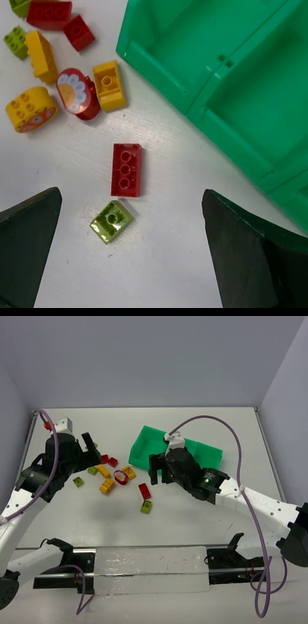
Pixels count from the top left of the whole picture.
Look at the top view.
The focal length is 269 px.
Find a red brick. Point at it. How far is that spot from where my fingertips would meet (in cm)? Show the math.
Where the fingertips would meet: at (130, 195), depth: about 14.9 cm
Red brick: at (126, 170), depth: about 33.0 cm
Ahead = object depth - fingertip depth = 33.0 - 14.9 = 18.1 cm
Right of the fingertips: about -1.2 cm
Down from the fingertips: about -0.9 cm
Straight-line distance = sqrt(ahead^2 + right^2 + down^2) = sqrt(18.1^2 + (-1.2)^2 + (-0.9)^2) = 18.2 cm
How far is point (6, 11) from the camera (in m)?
0.40
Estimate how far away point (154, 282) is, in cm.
31.9
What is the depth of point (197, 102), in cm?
27.9
